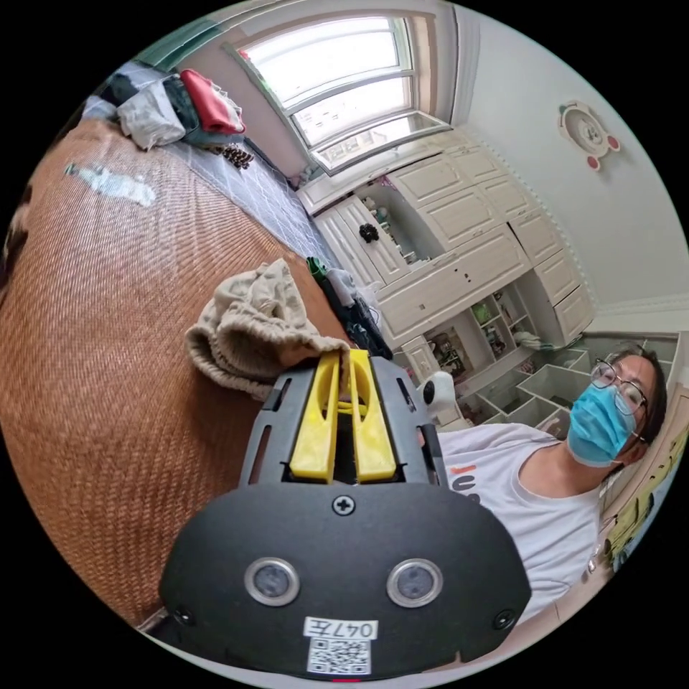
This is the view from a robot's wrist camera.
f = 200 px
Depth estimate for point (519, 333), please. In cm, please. About 204 cm
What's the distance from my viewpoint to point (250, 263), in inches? About 17 in
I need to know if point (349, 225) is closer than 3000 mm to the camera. Yes
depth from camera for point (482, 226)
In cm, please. About 157 cm
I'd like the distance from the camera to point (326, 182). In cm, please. About 188 cm
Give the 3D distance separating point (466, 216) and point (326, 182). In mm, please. About 1624 mm
